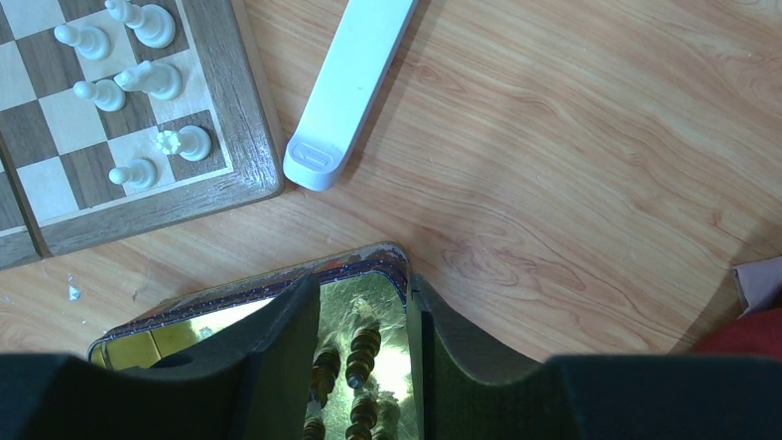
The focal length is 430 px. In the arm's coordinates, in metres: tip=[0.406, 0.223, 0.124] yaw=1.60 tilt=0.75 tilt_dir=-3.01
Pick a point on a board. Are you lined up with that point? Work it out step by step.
Board: at (65, 140)
Spot straight below the gripper: (379, 251)
Error right in the picture ~ -0.170 m
Error up in the picture ~ 0.056 m
Picture right, in the arm's axes = (cos(yaw), sin(yaw)) = (cos(1.60), sin(1.60)) = (-0.029, 1.000)
Picture up, in the arm's axes = (-sin(yaw), cos(yaw)) = (-1.000, -0.029)
Move = error right * picture right + error up * picture up = -0.170 * (-0.029, 1.000) + 0.056 * (-1.000, -0.029) = (-0.051, -0.172) m
Target = tip + move = (0.406, 0.223) + (-0.051, -0.172) = (0.355, 0.051) m
Length of the move = sqrt((-0.051)**2 + (-0.172)**2) = 0.179 m
Lined up (within 0.02 m)? 0.179 >= 0.02, so no
